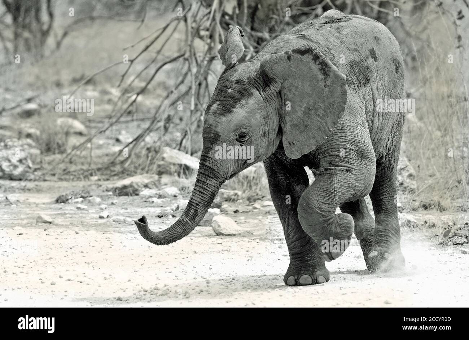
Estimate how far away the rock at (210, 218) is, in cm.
1762.5
